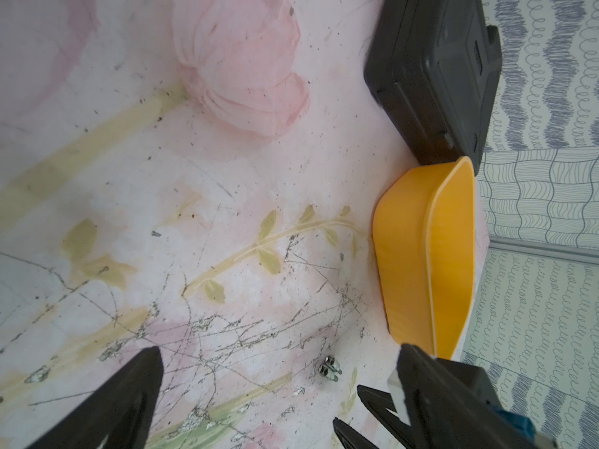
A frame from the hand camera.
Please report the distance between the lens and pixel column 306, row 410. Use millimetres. 257 millimetres
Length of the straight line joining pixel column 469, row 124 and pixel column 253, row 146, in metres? 0.273 metres
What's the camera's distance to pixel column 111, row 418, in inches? 2.6 inches
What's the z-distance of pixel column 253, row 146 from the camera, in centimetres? 17.6 centimetres
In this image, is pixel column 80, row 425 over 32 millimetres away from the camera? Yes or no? Yes
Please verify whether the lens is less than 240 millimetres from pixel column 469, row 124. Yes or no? No
